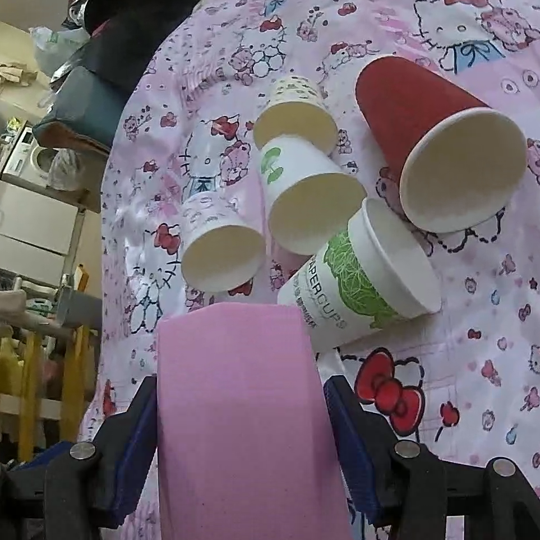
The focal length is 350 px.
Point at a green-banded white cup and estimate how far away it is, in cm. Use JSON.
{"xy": [363, 282], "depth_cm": 16.2}
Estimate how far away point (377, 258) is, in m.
0.153
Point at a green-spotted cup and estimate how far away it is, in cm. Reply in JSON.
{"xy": [304, 192], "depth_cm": 21.0}
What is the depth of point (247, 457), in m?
0.083
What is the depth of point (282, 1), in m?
0.398
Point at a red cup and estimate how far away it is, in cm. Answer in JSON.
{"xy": [427, 130], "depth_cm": 13.6}
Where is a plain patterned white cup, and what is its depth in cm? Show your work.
Pixel: (220, 243)
Opposite edges: (183, 242), (264, 240)
Apparent span = sqrt((264 - 183)^2 + (242 - 240)^2) = 81 px
True span ≈ 6.4 cm
Depth = focal length * true span / apparent span = 350 * 6.4 / 81 = 27.7 cm
